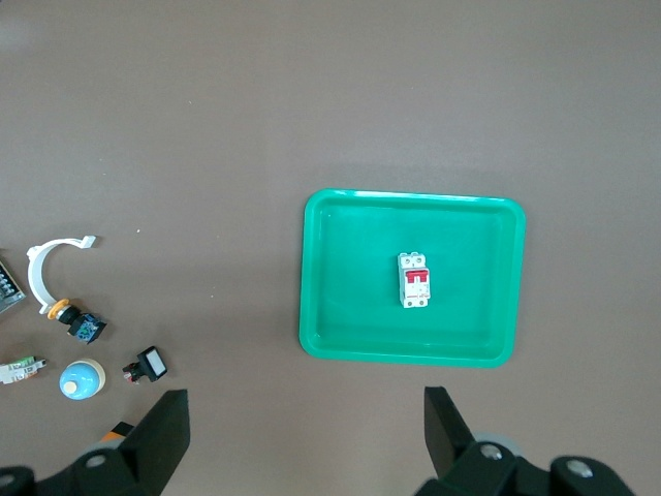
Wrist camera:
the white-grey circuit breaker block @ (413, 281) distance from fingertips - 42.5 centimeters
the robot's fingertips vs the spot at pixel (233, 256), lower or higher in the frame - lower
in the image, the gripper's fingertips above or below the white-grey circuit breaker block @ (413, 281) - below
